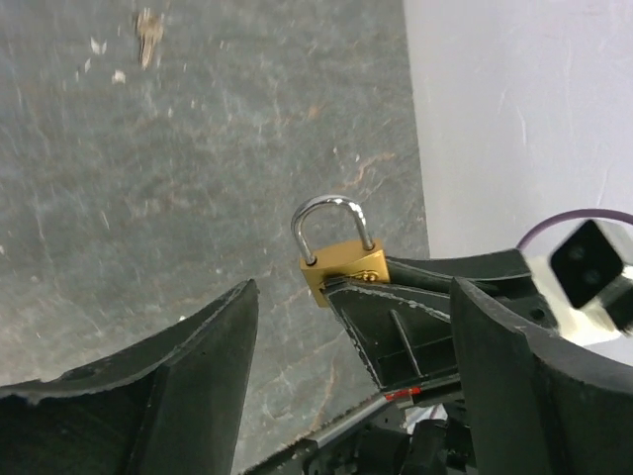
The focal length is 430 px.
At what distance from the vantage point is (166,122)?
38.0 cm

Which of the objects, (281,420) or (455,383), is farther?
(281,420)

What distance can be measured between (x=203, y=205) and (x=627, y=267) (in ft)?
1.08

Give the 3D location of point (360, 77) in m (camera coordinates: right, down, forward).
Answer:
(0.064, -0.228, 0.608)

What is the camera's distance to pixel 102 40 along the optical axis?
34.7cm

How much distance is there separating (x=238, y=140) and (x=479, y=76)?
46.3 cm

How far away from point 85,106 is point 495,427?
347mm

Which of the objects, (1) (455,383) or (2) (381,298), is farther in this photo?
(1) (455,383)

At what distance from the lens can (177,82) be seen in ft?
1.28

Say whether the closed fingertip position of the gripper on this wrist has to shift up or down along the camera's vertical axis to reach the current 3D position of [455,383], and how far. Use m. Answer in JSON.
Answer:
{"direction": "down", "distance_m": 0.061}

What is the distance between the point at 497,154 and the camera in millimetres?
680

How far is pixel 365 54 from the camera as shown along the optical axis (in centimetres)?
62.3

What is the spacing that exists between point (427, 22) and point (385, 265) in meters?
0.70

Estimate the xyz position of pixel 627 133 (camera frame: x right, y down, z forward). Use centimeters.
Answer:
(43.9, -14.8, 55.9)

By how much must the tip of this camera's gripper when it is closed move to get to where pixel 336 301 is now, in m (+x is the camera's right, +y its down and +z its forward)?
(-0.004, 0.010, 0.044)

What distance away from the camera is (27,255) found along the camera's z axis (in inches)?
11.76

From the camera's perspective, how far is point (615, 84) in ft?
1.85

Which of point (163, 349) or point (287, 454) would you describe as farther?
point (287, 454)

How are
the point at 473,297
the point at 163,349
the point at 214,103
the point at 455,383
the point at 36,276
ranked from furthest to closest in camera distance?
the point at 214,103 → the point at 36,276 → the point at 455,383 → the point at 473,297 → the point at 163,349

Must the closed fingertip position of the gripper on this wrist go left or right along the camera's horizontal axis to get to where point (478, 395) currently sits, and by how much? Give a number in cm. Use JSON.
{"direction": "right", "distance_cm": 3.1}

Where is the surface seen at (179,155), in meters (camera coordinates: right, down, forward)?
(-0.118, -0.071, 0.387)

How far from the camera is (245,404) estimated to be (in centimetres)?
41.3

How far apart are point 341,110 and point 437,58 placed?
28.4cm

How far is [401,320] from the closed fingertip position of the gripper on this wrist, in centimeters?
6.6

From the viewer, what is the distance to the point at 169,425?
83 mm

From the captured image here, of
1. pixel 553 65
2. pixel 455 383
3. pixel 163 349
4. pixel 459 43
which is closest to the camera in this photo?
pixel 163 349

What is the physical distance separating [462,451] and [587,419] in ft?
1.00
